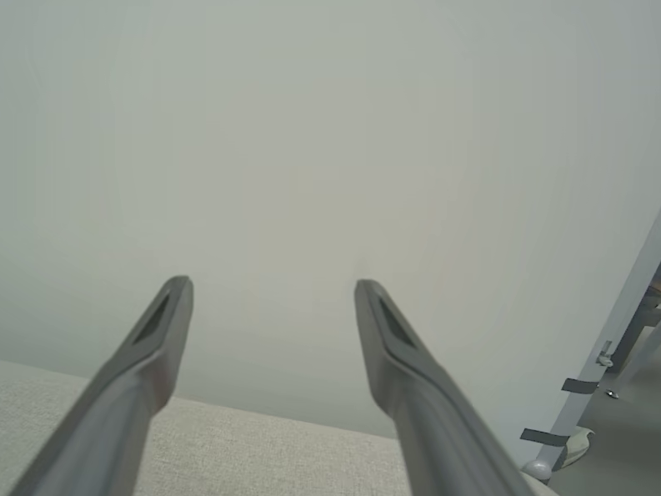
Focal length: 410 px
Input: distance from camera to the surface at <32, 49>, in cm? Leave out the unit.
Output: 47.3
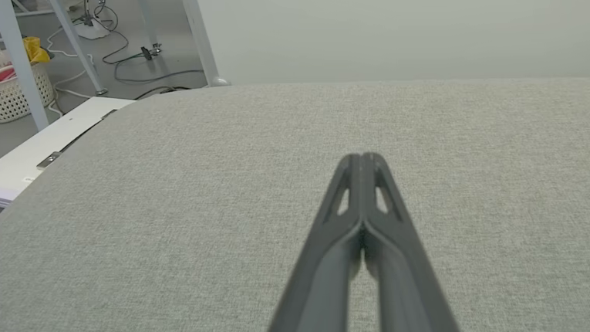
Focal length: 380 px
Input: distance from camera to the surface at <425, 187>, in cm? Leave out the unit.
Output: 28.7
